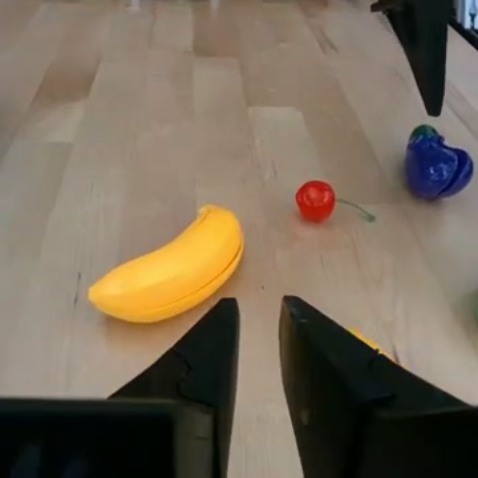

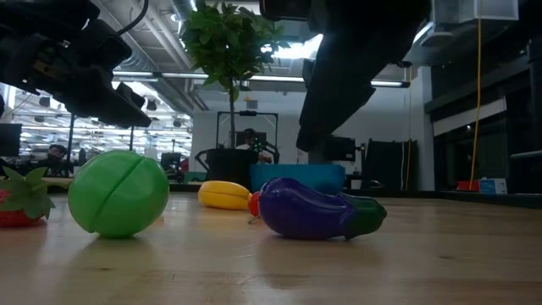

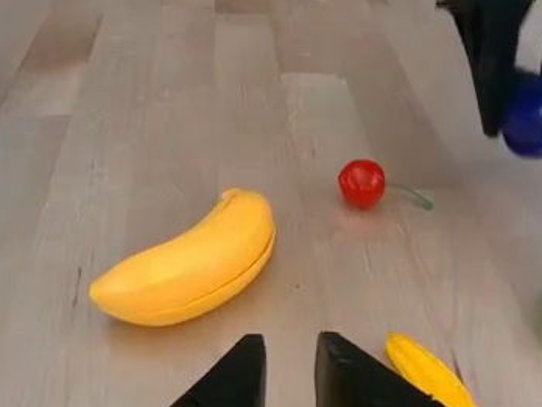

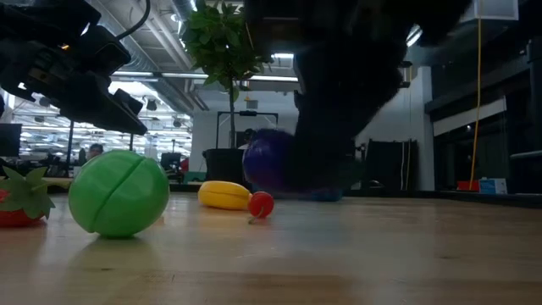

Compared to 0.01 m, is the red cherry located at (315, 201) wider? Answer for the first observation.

yes

